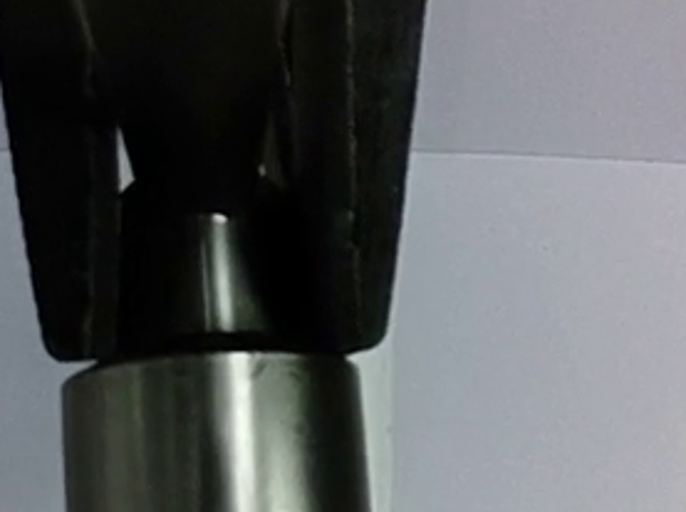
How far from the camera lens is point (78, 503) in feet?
0.253

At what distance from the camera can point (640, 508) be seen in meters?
0.549

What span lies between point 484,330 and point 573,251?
11.0 centimetres

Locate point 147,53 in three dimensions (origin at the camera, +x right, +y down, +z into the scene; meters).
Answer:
(-0.014, -0.015, 0.061)

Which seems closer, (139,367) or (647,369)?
(139,367)

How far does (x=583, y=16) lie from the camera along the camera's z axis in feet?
1.968

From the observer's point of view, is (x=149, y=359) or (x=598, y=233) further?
(x=598, y=233)

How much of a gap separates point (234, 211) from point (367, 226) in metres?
0.012

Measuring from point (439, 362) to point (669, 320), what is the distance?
19.2 centimetres

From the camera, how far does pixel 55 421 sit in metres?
0.572

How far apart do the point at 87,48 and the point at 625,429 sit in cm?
58.5

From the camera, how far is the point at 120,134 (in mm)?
69

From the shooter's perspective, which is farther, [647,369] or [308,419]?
[647,369]

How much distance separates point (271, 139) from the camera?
0.236 ft

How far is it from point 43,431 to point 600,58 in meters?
0.502

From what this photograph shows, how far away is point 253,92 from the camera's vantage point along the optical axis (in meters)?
0.066

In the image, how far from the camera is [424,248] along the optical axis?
0.668 m

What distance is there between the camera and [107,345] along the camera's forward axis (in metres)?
0.076

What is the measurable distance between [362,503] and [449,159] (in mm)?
657

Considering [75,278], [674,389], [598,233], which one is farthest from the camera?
[598,233]

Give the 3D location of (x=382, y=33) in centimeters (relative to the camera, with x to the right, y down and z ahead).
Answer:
(0.3, -1.9, 7.0)

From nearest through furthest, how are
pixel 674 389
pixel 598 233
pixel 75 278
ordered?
1. pixel 75 278
2. pixel 674 389
3. pixel 598 233

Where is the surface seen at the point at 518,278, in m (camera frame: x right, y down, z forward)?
(0.137, 0.017, 0.655)
